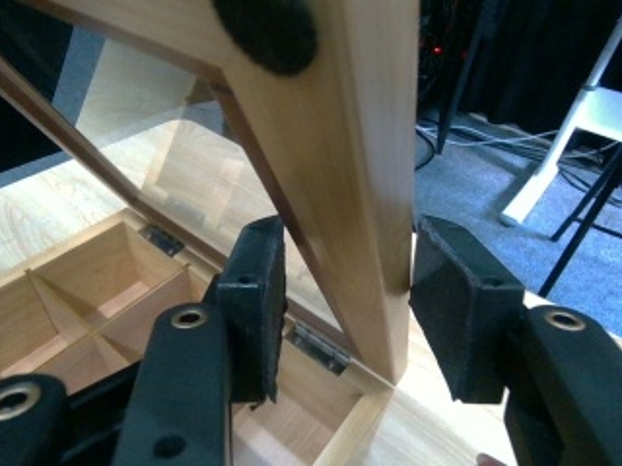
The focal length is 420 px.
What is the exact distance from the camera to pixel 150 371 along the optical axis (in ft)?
0.19

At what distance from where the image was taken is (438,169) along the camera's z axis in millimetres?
1653

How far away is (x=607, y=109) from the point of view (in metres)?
1.37

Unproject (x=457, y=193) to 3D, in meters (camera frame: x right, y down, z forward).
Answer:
(0.534, -0.145, 1.542)

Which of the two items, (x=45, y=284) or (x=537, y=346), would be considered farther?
(x=45, y=284)

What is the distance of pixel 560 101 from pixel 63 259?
1947 mm

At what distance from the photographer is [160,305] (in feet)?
0.88

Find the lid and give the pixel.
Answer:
(354,183)

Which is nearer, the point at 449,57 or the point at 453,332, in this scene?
the point at 453,332

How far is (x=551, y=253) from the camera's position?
52.05 inches

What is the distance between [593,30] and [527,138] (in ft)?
1.40

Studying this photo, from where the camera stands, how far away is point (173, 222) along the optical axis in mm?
280

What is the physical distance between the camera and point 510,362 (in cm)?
7.3

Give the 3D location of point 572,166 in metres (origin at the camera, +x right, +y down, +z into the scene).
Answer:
(1.071, -0.275, 1.727)

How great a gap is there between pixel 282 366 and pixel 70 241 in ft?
0.54

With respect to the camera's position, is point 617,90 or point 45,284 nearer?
point 45,284

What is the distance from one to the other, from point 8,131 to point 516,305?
1.49 metres

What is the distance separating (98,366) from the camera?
245mm
